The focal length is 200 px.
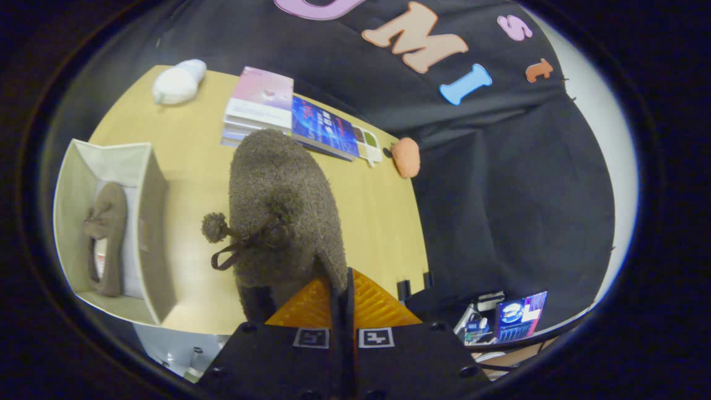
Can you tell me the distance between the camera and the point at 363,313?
87mm

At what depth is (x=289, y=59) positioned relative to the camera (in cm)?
57.7

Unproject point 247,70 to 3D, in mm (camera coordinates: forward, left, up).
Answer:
(402, 305, 427)

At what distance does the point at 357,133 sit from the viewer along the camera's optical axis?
735 millimetres

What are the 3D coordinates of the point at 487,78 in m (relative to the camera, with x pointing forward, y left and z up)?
(0.663, -0.667, 0.687)

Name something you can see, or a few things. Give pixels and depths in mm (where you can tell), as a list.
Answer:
- fuzzy brown shoe [283, 209]
- open beige fabric storage box [152, 216]
- wooden table [193, 172]: 309 mm
- white plush toy [177, 82]

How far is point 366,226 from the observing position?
0.58 metres

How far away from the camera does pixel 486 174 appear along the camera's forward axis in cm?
91.1

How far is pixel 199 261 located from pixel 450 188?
45.11 inches

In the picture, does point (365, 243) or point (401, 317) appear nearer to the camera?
point (401, 317)

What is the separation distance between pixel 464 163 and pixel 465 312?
966 millimetres

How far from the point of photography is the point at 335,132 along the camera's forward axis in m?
0.59

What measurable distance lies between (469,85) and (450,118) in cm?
27.5

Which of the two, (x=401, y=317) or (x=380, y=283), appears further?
(x=380, y=283)

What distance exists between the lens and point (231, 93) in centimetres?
44.8

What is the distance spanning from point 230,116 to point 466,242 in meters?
1.15

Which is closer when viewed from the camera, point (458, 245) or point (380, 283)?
point (380, 283)

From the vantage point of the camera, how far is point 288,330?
6.5cm
